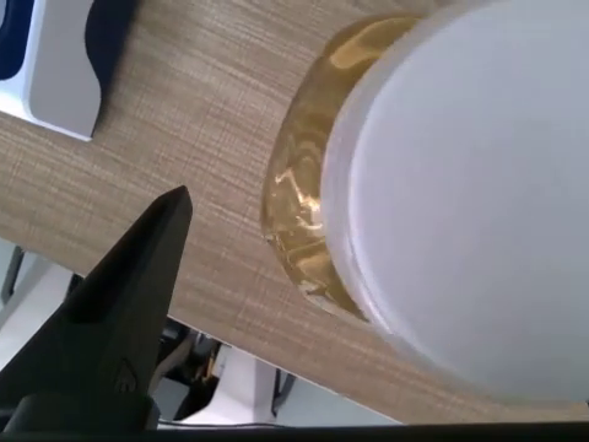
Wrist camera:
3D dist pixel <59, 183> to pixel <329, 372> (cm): 17.1
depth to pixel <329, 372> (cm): 21.0
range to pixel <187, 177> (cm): 20.8
